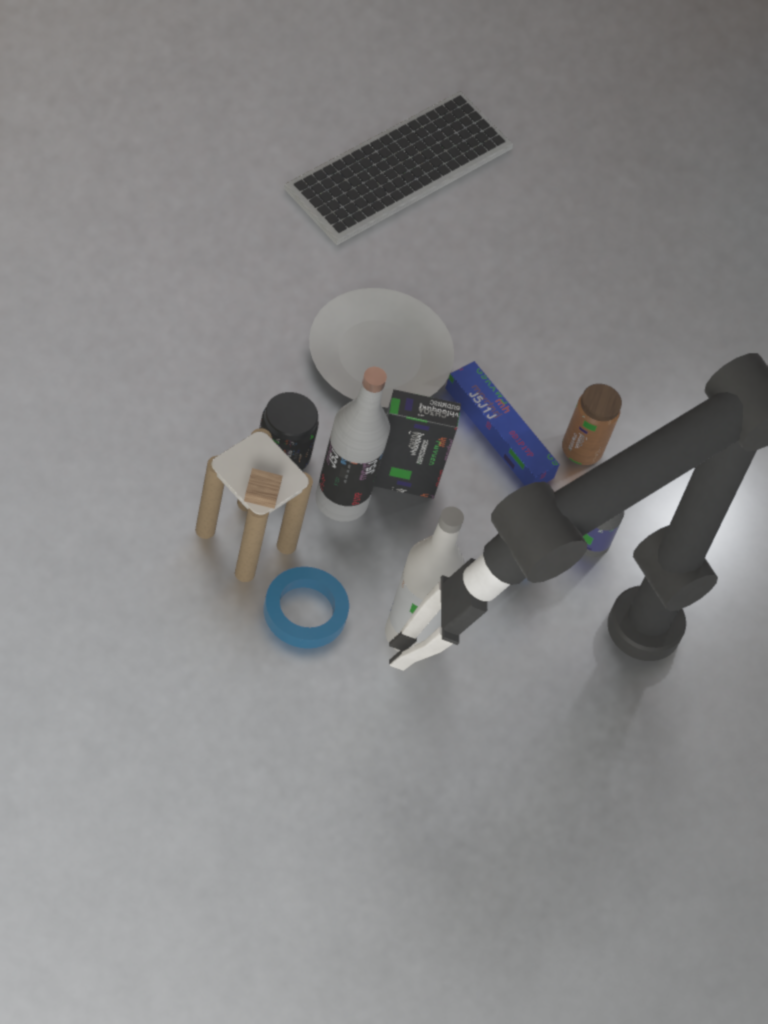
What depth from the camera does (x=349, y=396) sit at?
3.54 metres

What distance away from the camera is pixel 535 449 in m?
3.53

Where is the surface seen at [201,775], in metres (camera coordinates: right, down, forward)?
(-0.238, 0.343, 3.212)

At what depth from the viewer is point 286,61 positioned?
389.6cm

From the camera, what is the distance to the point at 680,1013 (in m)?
3.14

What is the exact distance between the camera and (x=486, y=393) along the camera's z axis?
356.5cm

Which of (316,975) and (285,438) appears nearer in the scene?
(316,975)

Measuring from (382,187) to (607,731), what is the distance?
95.2 cm

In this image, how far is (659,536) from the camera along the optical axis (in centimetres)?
327.7

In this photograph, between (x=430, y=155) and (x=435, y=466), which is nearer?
(x=435, y=466)

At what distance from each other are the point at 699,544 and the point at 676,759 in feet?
1.08

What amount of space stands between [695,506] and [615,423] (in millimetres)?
398

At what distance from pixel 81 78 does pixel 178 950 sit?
1.44 m

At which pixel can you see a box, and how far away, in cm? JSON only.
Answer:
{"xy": [501, 425], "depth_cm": 353.9}

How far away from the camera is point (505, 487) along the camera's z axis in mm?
3530

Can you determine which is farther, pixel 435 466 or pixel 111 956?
pixel 435 466

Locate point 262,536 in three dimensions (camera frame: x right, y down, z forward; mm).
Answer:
(-162, 33, 3287)

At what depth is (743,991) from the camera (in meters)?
3.17
